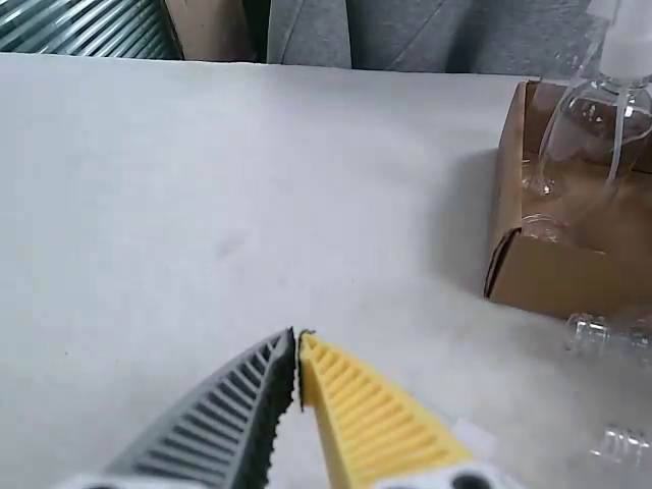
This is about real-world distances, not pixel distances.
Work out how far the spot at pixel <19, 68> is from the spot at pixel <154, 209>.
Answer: 0.299 meters
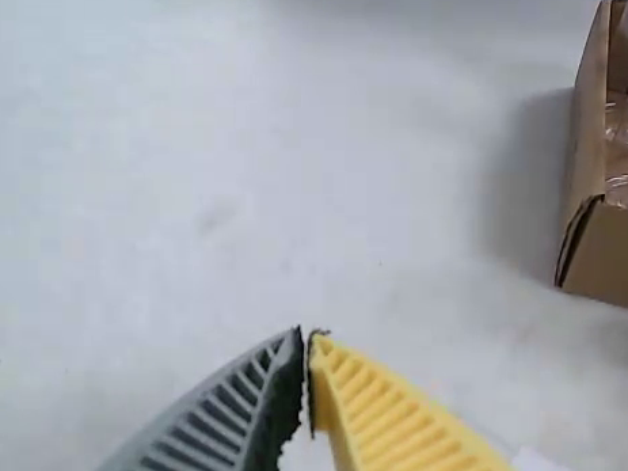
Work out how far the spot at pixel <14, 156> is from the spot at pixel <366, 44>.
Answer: 0.227 meters
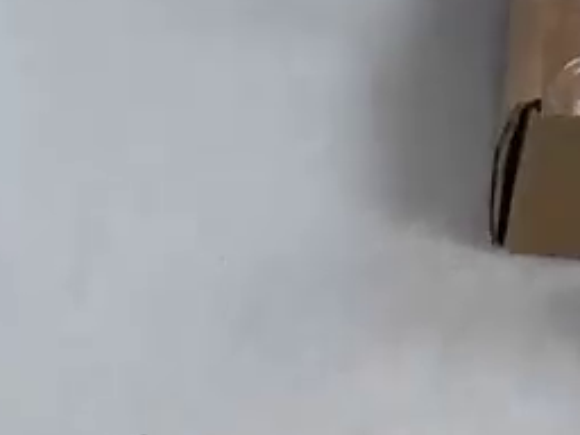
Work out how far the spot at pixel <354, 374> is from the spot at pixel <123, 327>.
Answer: 0.058 meters
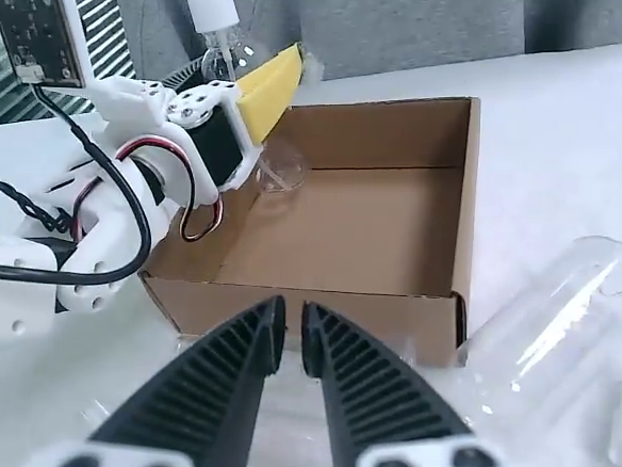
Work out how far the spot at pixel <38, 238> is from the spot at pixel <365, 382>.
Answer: 0.150 meters
